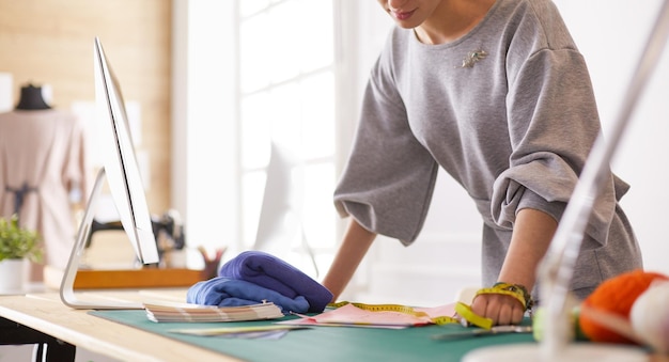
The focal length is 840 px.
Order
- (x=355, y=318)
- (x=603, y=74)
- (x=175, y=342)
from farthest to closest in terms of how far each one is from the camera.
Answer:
(x=603, y=74) > (x=355, y=318) > (x=175, y=342)

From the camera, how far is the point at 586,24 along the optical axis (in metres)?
2.11

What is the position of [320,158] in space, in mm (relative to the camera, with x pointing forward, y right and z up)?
(3594, -62, 96)

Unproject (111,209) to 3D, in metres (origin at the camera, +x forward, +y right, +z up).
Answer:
(4.85, -1.29, -0.17)

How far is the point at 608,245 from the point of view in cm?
136

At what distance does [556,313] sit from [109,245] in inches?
184

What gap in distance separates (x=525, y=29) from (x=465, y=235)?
4.66ft

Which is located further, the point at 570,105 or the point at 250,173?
the point at 250,173

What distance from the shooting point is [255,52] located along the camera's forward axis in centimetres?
452

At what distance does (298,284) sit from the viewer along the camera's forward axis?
1.20 metres

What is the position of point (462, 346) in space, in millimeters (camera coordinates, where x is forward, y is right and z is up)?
(783, 119, -155)

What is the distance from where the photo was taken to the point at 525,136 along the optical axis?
1.18 meters

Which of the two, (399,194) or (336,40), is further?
(336,40)

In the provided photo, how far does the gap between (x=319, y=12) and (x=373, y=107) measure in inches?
81.6

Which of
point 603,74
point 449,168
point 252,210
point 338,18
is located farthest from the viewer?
point 252,210

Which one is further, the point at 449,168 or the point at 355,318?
the point at 449,168

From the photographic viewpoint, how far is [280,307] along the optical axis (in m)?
1.17

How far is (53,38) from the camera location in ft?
16.1

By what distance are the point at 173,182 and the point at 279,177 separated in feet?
9.48

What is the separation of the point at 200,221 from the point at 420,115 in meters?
3.53

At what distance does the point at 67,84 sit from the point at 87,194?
2.50ft

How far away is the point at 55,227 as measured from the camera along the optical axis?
4.36 metres

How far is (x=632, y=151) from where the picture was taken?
1.93 meters
